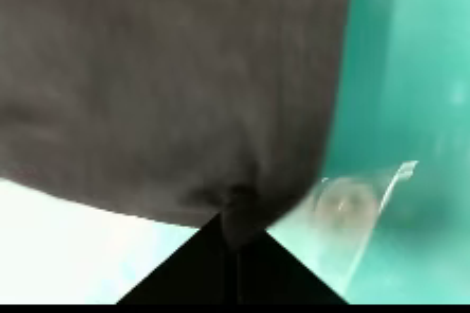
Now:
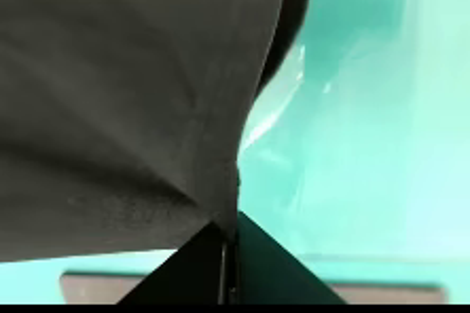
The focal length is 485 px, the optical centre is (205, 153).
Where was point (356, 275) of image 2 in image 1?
out of view
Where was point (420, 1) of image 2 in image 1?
out of view
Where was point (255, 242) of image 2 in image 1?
on the gripper
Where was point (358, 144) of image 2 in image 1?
out of view
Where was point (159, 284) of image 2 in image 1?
on the gripper
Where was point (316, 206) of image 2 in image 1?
out of view
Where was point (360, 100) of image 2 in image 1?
out of view
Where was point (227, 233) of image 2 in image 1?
on the gripper
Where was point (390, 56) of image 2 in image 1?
out of view
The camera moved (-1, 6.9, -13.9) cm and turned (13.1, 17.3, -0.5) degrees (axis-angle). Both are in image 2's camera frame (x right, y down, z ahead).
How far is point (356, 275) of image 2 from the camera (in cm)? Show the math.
Match in image 1: out of view, so can't triangulate
Estimated depth ~ 32.5 cm
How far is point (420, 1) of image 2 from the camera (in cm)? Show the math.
Match in image 1: out of view, so can't triangulate
Estimated depth ~ 23.9 cm
